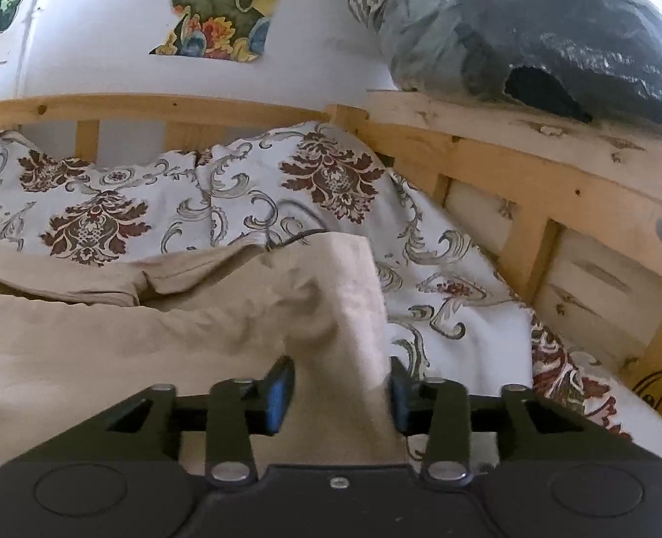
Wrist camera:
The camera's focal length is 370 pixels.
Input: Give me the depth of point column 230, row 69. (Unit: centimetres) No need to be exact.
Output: Approx. 67 cm
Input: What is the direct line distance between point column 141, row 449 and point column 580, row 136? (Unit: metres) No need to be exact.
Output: Approx. 0.42 m
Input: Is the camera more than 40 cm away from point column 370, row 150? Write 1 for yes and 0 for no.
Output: 1
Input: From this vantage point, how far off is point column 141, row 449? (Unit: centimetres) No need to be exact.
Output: Approx. 6 cm
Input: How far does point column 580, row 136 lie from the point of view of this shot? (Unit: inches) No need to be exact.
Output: Approx. 12 in
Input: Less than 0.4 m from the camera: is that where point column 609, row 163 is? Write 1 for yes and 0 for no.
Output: 1
